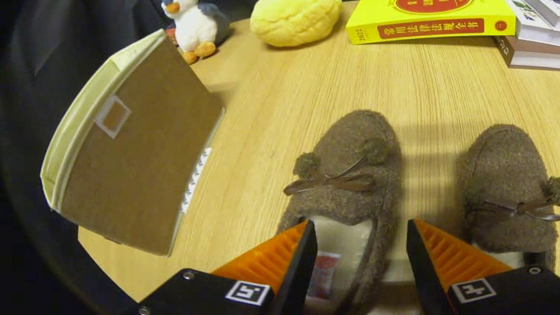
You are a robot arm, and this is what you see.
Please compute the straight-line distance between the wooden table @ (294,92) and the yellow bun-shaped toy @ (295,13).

Just about 0.152 metres.

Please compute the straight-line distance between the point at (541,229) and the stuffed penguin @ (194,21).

Just about 0.681 metres.

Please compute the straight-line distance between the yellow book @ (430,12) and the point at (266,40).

Just about 0.282 metres.

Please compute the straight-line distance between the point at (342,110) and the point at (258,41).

Just about 0.318 metres.

